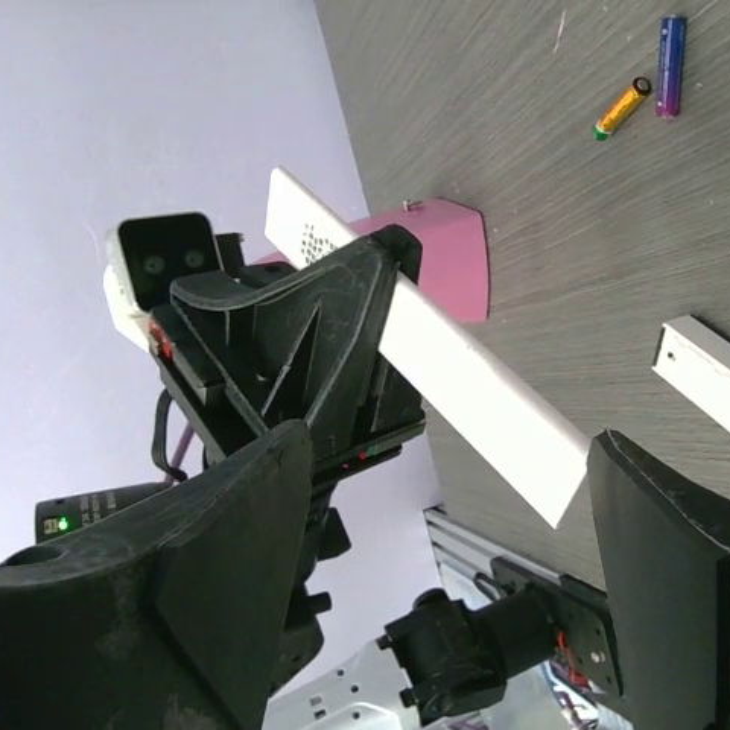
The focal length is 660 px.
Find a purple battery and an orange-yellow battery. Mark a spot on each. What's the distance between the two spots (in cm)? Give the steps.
Purple battery: pixel (671, 52), depth ≈ 29.9 cm
Orange-yellow battery: pixel (641, 87), depth ≈ 32.3 cm
Gap in the image plane ≈ 1.0 cm
Depth gap = 32.3 − 29.9 = 2.4 cm
Total distance = √(gap in the image plane² + depth gap²) = √(1.0² + 2.4²) = 2.6 cm
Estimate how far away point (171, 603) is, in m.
0.077
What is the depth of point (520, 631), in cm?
55.1
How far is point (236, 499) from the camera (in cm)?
9.9
